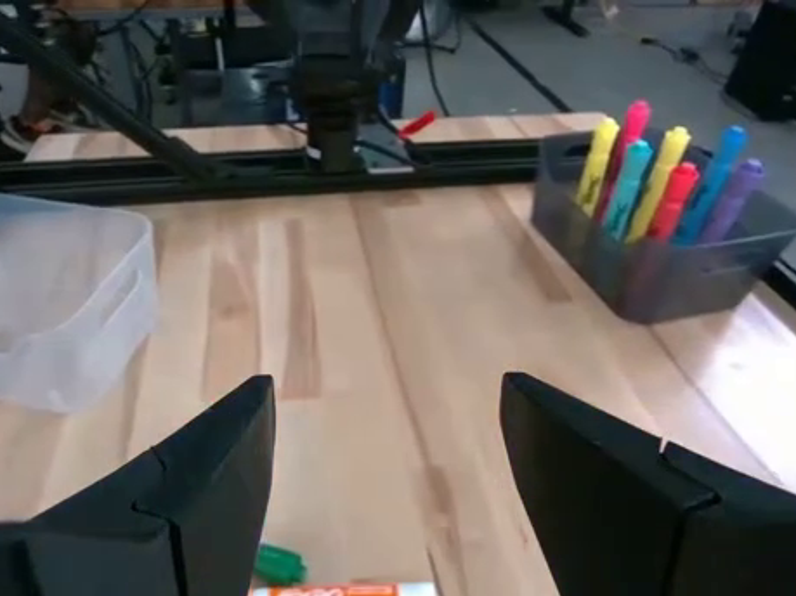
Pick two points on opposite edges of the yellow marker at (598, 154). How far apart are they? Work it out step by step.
Real size ≈ 8.0 cm
Edge pixels: (582, 210), (610, 117)
Apparent size = sqrt((610 - 582)^2 + (210 - 117)^2) = 97 px
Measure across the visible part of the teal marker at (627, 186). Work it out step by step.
Real size ≈ 7.8 cm
Edge pixels: (611, 234), (643, 141)
Apparent size = sqrt((643 - 611)^2 + (234 - 141)^2) = 98 px
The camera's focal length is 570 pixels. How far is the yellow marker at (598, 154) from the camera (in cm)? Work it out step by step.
Depth = focal length * real size / apparent size = 570 * 8.0 / 97 = 47.0 cm
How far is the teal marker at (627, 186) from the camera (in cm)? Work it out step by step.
Depth = focal length * real size / apparent size = 570 * 7.8 / 98 = 45.4 cm
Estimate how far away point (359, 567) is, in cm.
30.6
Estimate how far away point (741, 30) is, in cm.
376.4
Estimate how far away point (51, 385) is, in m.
0.36
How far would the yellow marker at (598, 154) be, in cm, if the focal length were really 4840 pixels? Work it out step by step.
Depth = focal length * real size / apparent size = 4840 * 8.0 / 97 = 399.2 cm
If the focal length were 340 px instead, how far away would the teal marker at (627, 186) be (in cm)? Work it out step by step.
Depth = focal length * real size / apparent size = 340 * 7.8 / 98 = 27.1 cm
